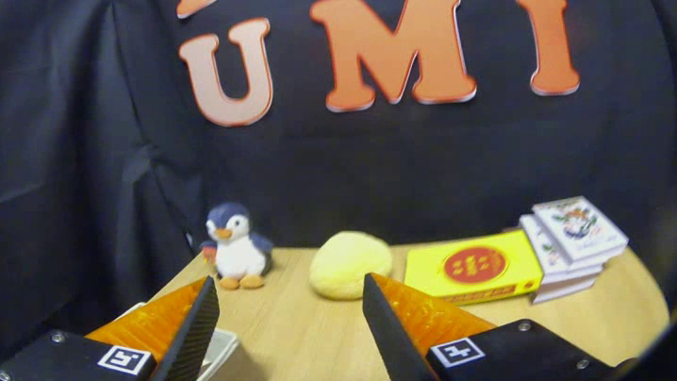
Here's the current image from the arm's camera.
which farther the table at column 317, row 380 or the spot at column 253, row 333: The spot at column 253, row 333.
the spot at column 495, row 339 z-depth: 8.2 cm.
front-most of the spot at column 286, row 299, the spot at column 224, row 122: The spot at column 286, row 299.
